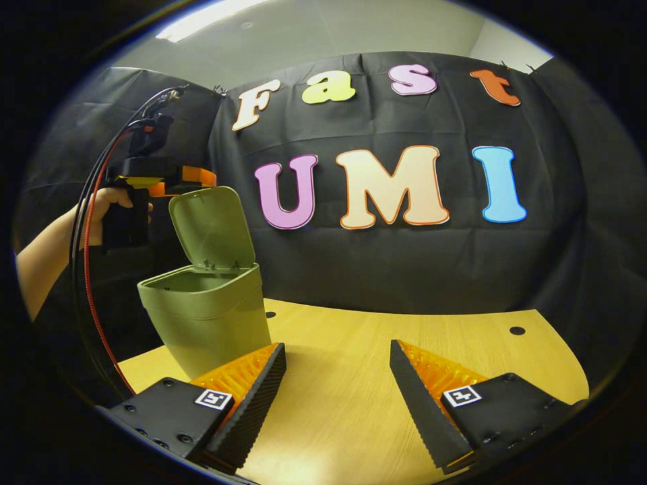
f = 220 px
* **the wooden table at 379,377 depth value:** 383 millimetres.
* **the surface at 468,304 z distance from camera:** 597 millimetres.
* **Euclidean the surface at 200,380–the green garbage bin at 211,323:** 210 millimetres.
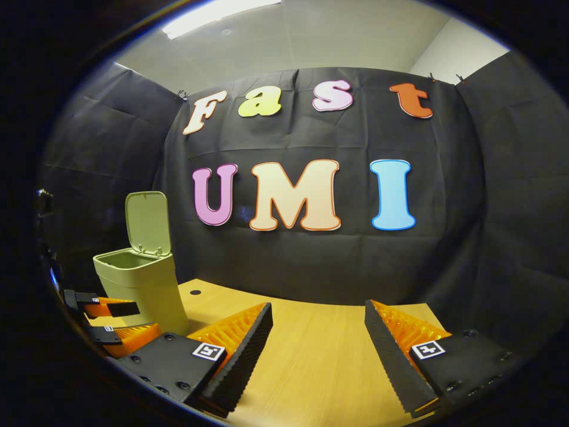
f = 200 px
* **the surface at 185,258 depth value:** 935 millimetres.
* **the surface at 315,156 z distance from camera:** 730 millimetres.
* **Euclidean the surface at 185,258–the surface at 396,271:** 1051 millimetres.
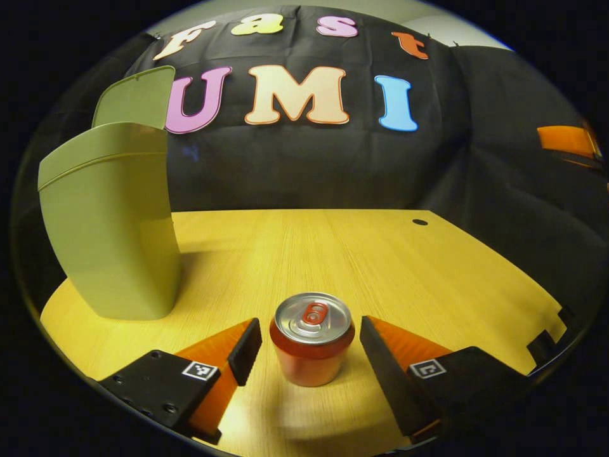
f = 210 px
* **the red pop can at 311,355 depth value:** 108 millimetres.
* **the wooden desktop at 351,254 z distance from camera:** 429 millimetres.
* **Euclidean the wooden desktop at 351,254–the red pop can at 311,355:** 337 millimetres.
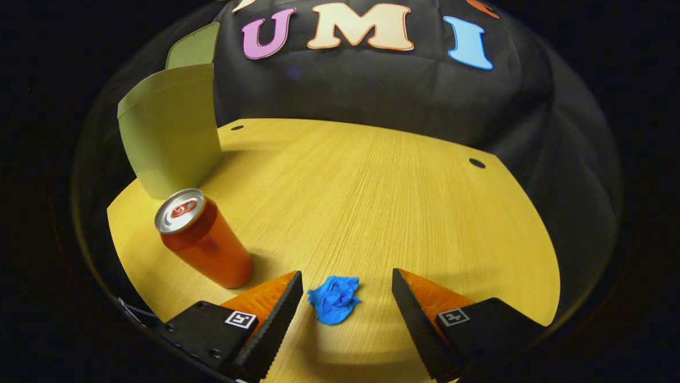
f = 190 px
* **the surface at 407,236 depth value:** 231 millimetres.
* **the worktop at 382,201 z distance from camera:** 291 millimetres.
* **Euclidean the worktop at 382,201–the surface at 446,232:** 119 millimetres.
